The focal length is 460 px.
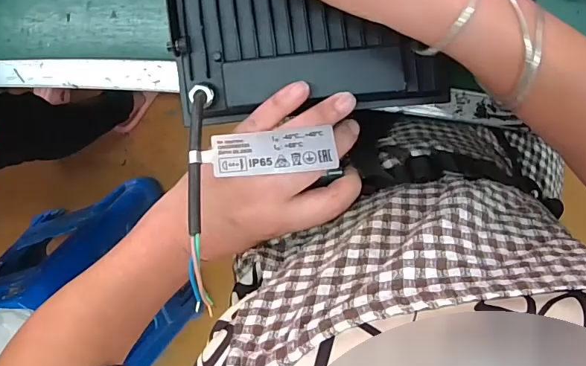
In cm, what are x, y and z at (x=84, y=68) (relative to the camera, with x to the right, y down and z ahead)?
(-15.5, -8.8, 31.1)

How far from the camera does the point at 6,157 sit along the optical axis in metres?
0.660

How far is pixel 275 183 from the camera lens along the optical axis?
27.4cm

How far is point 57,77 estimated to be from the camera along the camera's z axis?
0.313m

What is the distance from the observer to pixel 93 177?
1195mm

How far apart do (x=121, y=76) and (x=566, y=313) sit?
31.1 cm

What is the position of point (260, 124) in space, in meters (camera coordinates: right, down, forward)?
(-0.019, -0.035, 0.269)

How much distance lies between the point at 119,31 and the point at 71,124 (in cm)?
55.2

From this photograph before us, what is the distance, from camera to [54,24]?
30.9 cm

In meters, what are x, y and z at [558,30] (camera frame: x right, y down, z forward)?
(0.132, -0.072, 0.186)

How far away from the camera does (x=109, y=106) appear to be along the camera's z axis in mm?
856

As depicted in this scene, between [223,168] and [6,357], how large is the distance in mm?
227

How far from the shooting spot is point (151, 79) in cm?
31.1

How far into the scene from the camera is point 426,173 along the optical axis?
0.312m

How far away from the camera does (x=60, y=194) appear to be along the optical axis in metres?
1.265
